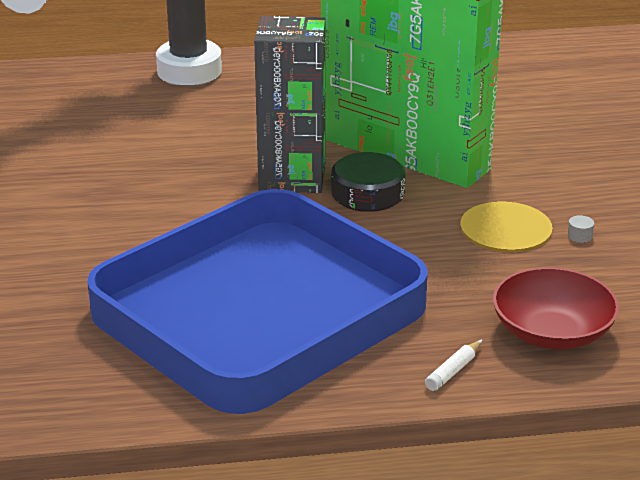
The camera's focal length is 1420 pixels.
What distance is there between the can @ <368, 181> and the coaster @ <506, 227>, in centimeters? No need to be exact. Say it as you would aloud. sixteen centimetres
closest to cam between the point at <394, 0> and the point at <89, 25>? the point at <394, 0>
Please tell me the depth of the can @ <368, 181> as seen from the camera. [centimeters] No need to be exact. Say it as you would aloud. one hundred fifty-nine centimetres
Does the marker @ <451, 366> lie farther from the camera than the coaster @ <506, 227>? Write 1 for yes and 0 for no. 0
